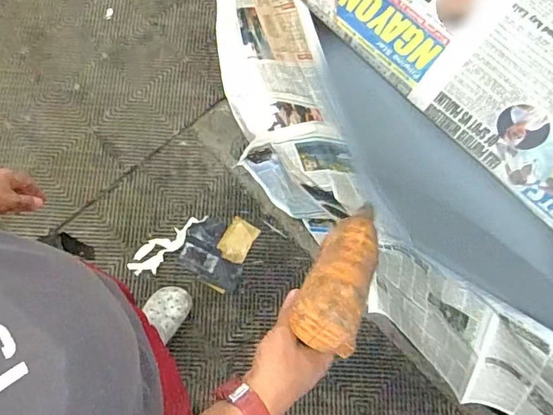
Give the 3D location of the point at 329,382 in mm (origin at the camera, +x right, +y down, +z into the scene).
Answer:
(157, 529, 1429)

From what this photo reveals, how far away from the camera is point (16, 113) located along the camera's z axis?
152.5 cm

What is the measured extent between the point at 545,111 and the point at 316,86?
31.8 cm

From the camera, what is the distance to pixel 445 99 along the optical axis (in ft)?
1.737

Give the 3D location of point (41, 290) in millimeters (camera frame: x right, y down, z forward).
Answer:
(-177, 63, 346)

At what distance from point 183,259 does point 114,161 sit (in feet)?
1.335

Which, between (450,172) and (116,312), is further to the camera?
(450,172)

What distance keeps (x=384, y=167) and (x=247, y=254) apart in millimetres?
826

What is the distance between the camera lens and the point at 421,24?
507 millimetres

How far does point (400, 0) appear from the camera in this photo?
0.508m

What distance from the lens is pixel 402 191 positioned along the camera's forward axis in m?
0.702

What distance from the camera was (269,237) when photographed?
4.798 ft

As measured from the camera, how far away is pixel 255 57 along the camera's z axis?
84.4cm

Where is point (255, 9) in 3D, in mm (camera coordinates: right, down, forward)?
(-34, -314, 734)

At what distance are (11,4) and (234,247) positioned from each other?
1212mm

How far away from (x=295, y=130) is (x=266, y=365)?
1.477 ft

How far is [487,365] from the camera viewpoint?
82.8 centimetres

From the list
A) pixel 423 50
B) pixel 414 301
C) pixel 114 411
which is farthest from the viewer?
pixel 414 301

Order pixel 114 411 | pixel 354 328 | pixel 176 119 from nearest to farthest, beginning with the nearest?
pixel 114 411
pixel 354 328
pixel 176 119

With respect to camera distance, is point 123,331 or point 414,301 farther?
point 414,301

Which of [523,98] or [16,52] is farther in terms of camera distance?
[16,52]

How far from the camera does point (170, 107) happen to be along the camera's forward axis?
159.1 cm

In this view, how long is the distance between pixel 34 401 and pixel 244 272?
1.158 meters
